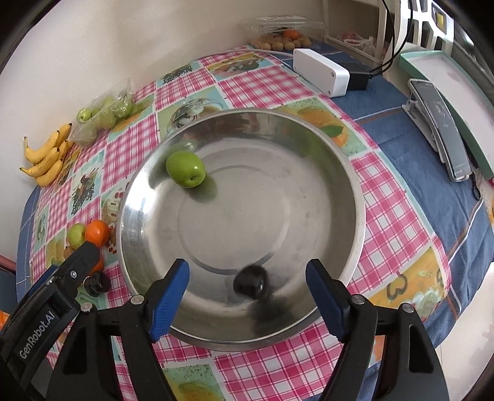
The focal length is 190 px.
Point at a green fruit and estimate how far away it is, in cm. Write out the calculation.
Location: (186, 169)
Edge pixels: (171, 178), (200, 159)
Size in the image = √((200 - 171)² + (178 - 159)²) = 35 px
Physical size ≈ 3.5 cm
Depth = focal length × physical size / size in the image = 190 × 3.5 / 35 = 19.0 cm
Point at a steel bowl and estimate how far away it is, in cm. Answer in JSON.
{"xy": [278, 201], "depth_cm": 17.9}
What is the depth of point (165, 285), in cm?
8.0
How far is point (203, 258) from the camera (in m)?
0.170
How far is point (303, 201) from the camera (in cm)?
17.3
